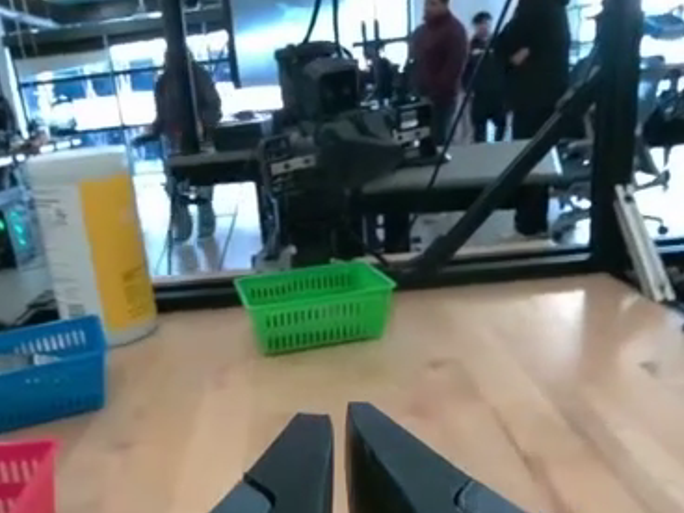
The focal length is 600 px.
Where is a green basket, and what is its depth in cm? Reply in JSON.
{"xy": [318, 305], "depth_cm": 59.6}
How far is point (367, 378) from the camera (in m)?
0.541
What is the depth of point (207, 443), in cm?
46.6
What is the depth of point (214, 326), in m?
0.707
